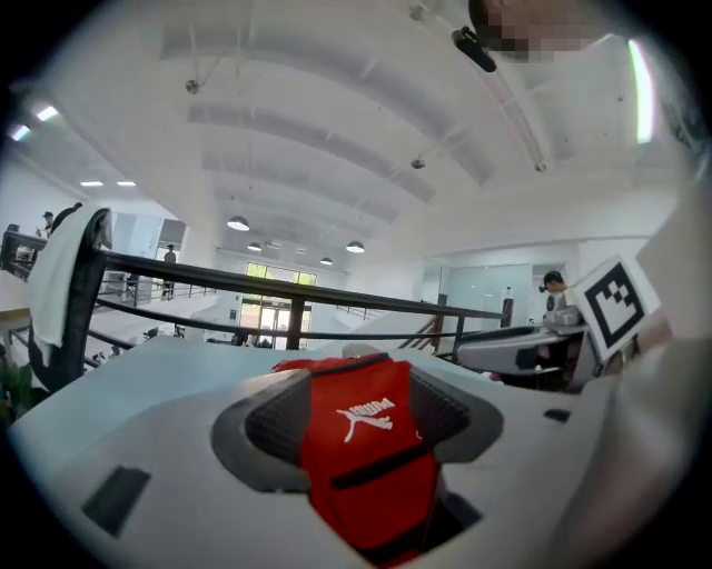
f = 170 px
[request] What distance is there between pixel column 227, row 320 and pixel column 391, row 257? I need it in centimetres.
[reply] Around 736.0 cm.
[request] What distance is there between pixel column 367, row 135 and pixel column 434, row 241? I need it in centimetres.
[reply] Around 274.9 cm.
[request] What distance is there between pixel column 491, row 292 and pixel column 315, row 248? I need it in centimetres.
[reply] Around 653.0 cm.
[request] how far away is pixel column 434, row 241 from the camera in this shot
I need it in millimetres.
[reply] Maybe 3828 mm.
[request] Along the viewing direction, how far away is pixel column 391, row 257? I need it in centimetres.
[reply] Somewhere near 520.8 cm.
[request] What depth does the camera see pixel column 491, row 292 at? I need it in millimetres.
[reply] Approximately 3894 mm.
